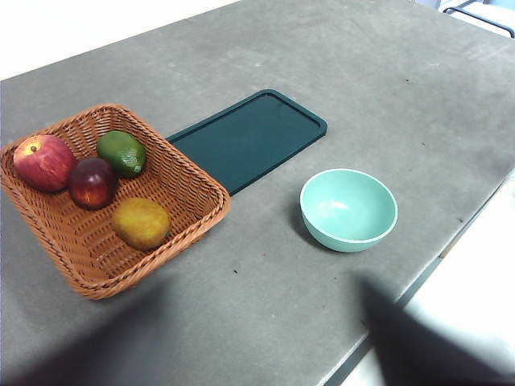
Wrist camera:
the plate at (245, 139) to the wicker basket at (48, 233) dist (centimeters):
32
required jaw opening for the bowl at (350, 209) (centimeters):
12
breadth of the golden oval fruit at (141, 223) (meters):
0.07
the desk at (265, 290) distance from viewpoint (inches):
17
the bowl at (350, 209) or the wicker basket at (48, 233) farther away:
bowl
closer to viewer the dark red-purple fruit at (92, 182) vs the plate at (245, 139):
dark red-purple fruit
